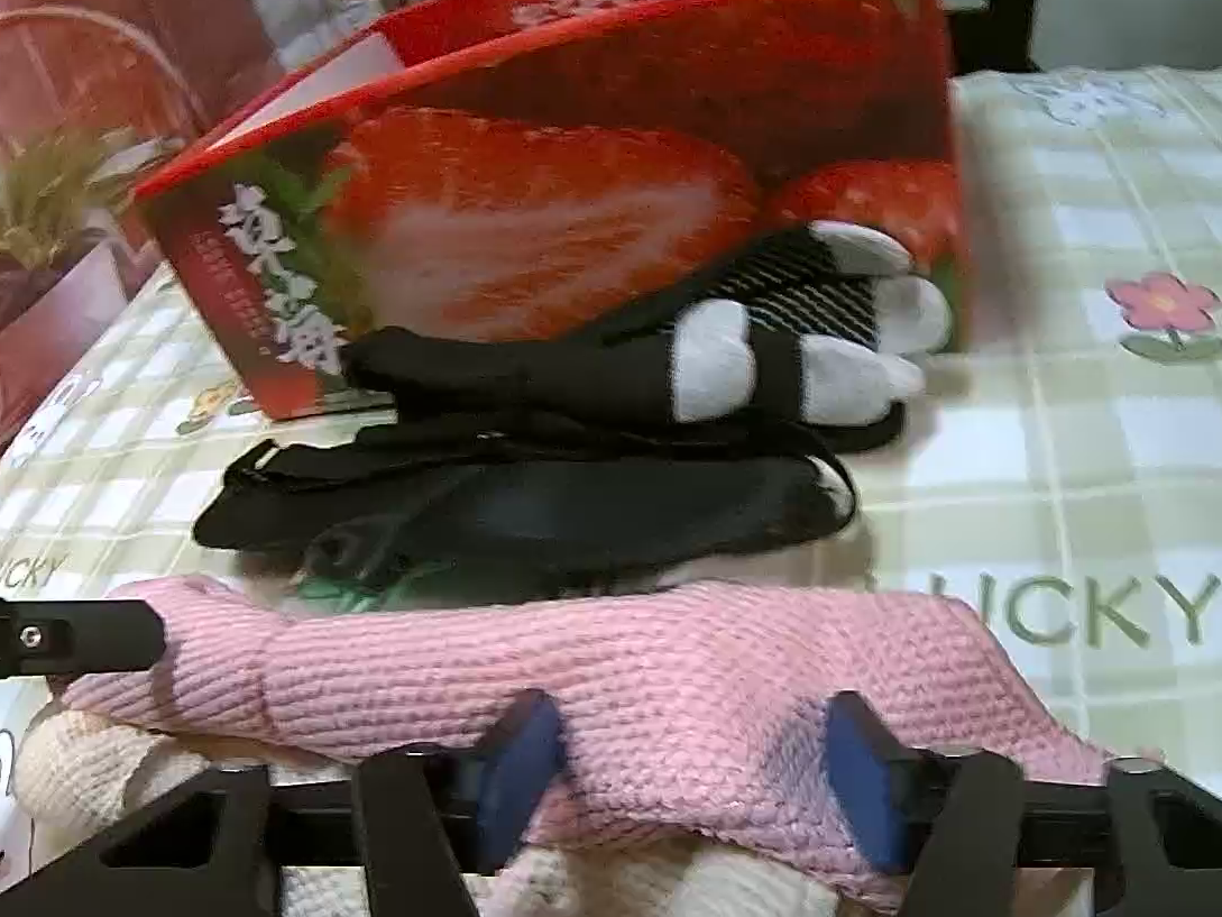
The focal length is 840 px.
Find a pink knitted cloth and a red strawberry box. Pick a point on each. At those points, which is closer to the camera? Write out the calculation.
Pink knitted cloth: pixel (694, 696), depth ≈ 14.0 cm
Red strawberry box: pixel (538, 144), depth ≈ 23.3 cm
Comparison: 14.0 < 23.3
Closer: pink knitted cloth
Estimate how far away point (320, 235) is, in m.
0.270
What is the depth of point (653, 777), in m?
0.133
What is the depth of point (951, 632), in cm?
14.8
